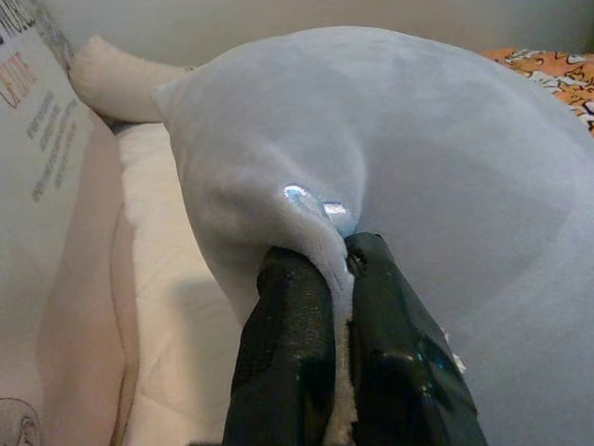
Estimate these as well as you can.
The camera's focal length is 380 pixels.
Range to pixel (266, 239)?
84 millimetres
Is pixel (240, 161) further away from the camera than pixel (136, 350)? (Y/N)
N
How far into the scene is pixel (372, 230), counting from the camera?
105 millimetres
